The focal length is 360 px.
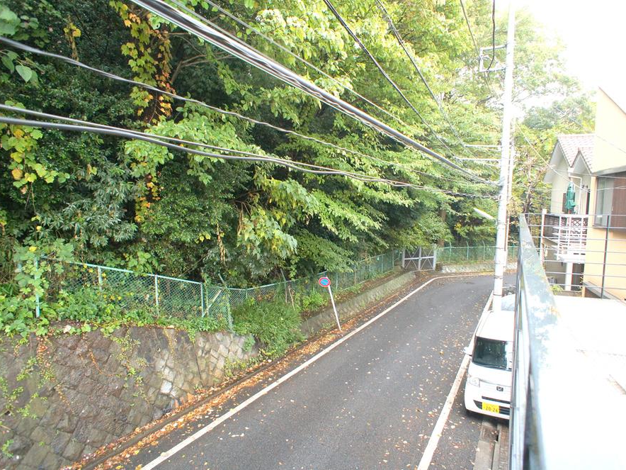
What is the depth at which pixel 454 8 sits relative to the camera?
1152 centimetres

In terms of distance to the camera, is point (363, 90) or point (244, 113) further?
point (363, 90)

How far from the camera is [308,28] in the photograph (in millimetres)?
5825

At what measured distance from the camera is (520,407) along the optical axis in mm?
1224

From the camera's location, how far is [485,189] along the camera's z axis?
1852cm

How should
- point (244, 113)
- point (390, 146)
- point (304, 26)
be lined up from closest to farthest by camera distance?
point (304, 26), point (244, 113), point (390, 146)

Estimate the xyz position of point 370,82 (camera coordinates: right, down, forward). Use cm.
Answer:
(173, -456, 1070)

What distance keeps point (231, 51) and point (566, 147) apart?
19844mm

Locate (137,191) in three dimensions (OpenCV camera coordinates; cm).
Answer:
(-323, -81, 668)

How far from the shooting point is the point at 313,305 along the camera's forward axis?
1210cm

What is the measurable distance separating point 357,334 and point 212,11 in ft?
31.5

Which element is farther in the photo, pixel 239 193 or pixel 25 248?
pixel 239 193

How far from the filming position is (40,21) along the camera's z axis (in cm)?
620

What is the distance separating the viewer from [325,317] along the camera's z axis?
1223cm

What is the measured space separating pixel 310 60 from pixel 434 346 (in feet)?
29.2

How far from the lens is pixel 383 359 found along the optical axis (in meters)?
9.76

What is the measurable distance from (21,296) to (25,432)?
1.91m

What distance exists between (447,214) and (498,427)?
66.1ft

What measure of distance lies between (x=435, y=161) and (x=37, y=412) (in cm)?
1059

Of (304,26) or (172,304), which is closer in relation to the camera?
(304,26)

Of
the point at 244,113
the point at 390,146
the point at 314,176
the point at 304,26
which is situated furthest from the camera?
the point at 390,146

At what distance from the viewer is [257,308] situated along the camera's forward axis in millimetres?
9573

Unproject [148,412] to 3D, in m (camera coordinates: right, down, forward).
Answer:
(-2.97, 3.21, 6.55)
